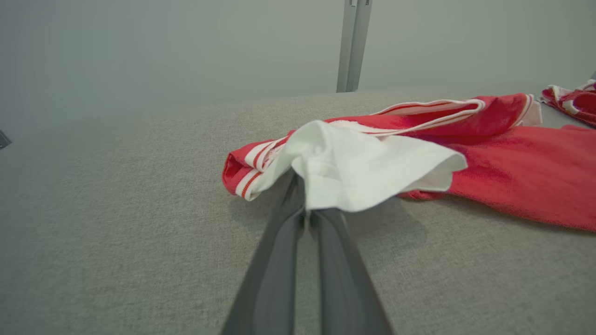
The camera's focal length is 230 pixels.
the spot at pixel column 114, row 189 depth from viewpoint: 20.3cm.
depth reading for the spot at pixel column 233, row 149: 24.6cm.
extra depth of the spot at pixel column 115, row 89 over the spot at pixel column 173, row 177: 36.1cm.
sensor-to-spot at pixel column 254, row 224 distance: 17.3cm.
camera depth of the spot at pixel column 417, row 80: 72.8cm.
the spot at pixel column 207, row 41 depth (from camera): 55.1cm.
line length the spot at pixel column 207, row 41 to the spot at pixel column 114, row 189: 47.6cm.
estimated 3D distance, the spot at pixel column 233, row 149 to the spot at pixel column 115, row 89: 54.9cm.
